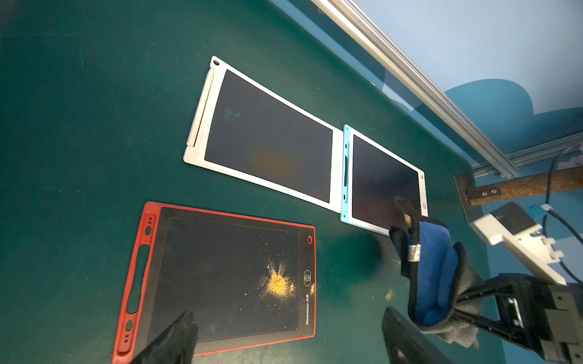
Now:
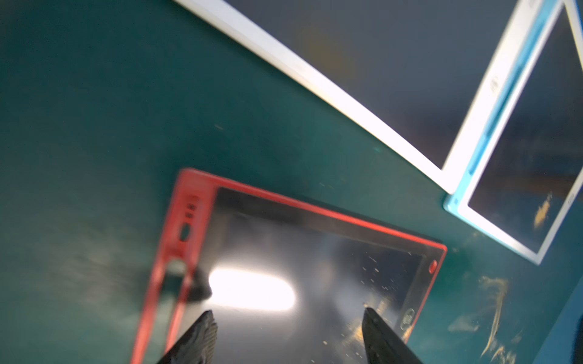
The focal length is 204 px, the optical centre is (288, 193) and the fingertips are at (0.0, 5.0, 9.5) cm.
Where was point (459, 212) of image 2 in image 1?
[349, 221]
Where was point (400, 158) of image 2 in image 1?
[306, 201]
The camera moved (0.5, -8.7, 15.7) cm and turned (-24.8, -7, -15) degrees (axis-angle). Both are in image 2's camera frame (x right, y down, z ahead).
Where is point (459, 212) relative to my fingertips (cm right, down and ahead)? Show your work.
Match in image 1: (349, 221)
Lens distortion: small
Corrected for the turn = (349, 221) rotated by (24.8, 7, 15) degrees = (381, 151)
Parallax in x = 381 − 459 = -78 px
Pixels from centre = 381 − 288 = 93 px
Depth = (focal length × move right − pixels from centre × move ahead) ÷ parallax = (204 × 0.5 − 93 × 15.7) ÷ (-78) = (102 − 1460.1) ÷ (-78) = -1358.1 ÷ (-78) = 17.4 cm
Right of the camera = (x − centre x) × depth ÷ focal length = (459 − 288) × 17.4 ÷ 204 = 14.6 cm
Down from the camera = (y − centre y) × depth ÷ focal length = (212 − 193) × 17.4 ÷ 204 = 1.6 cm
From the fingertips = (right, down, depth) − fingertips = (14.6, 1.6, 17.4) − (0.0, 5.0, 9.5) = (14.6, -3.4, 7.9) cm
If I closed now, would that point be between the fingertips? no
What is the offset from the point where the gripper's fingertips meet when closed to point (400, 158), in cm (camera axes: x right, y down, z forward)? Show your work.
Match in image 1: (306, 201)
Lens distortion: small
Corrected for the turn = (306, 201) rotated by (24.8, 7, 15) degrees = (343, 117)
Parallax in x = 343 − 400 = -57 px
Pixels from centre = 343 − 288 = 55 px
Depth = (focal length × move right − pixels from centre × move ahead) ÷ parallax = (204 × 0.5 − 55 × 15.7) ÷ (-57) = (102 − 863.5) ÷ (-57) = -761.5 ÷ (-57) = 13.4 cm
Right of the camera = (x − centre x) × depth ÷ focal length = (400 − 288) × 13.4 ÷ 204 = 7.4 cm
Down from the camera = (y − centre y) × depth ÷ focal length = (158 − 193) × 13.4 ÷ 204 = -2.3 cm
From the fingertips = (right, down, depth) − fingertips = (7.4, -2.3, 13.4) − (0.0, 5.0, 9.5) = (7.4, -7.3, 3.9) cm
If I closed now, would that point be between the fingertips? no
